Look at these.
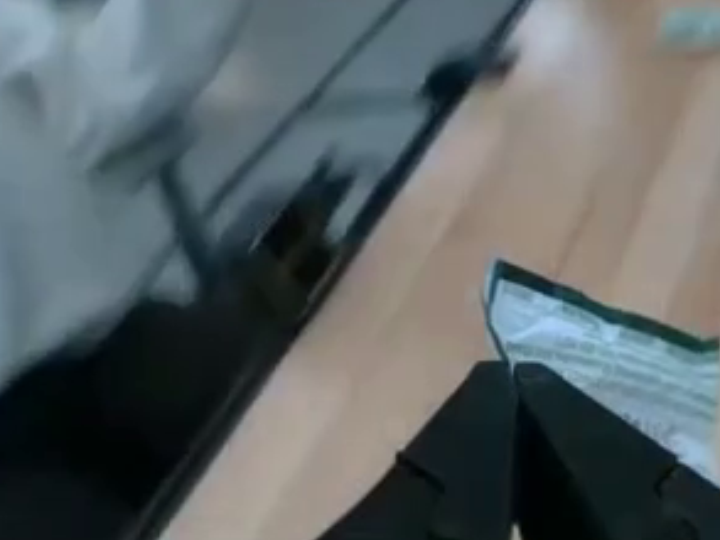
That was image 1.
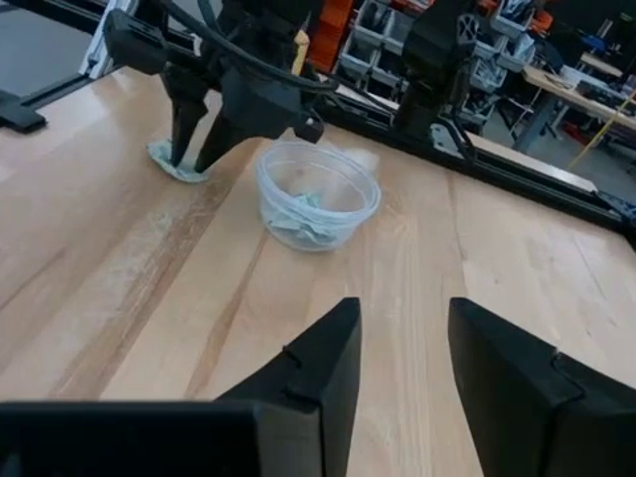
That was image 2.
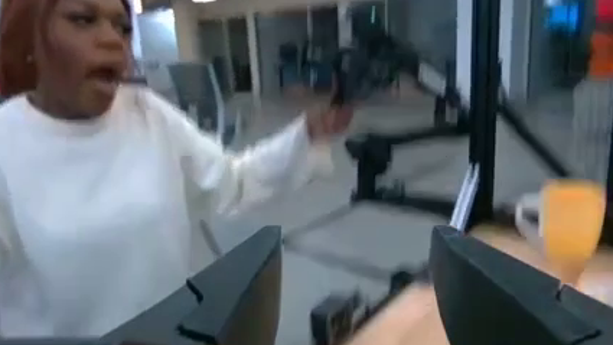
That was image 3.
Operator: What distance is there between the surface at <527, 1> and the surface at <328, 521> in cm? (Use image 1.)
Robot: 39.3 cm
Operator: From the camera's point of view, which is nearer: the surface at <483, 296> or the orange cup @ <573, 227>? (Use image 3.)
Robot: The surface at <483, 296>
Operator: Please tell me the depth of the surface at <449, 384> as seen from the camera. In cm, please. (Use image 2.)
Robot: 29.7 cm
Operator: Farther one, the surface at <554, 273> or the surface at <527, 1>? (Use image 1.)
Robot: The surface at <527, 1>
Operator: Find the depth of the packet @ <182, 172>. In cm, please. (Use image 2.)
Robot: 39.1 cm
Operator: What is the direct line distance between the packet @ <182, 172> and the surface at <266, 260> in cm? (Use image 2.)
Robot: 12.0 cm
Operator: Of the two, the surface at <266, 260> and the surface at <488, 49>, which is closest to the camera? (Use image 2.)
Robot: The surface at <266, 260>
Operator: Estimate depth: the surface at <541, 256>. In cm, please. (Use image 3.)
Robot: 70.9 cm
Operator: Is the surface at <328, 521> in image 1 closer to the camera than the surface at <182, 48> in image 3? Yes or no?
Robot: Yes
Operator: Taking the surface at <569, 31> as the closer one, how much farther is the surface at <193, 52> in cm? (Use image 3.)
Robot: 83.9 cm
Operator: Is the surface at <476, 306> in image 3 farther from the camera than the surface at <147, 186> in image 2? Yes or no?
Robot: No
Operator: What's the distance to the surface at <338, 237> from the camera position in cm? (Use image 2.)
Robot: 36.0 cm
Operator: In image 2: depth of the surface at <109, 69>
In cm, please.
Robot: 50.5 cm
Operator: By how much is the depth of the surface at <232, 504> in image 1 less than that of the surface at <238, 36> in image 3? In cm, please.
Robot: 484.4 cm
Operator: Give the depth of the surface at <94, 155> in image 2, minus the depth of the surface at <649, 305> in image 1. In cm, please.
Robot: 9.6 cm
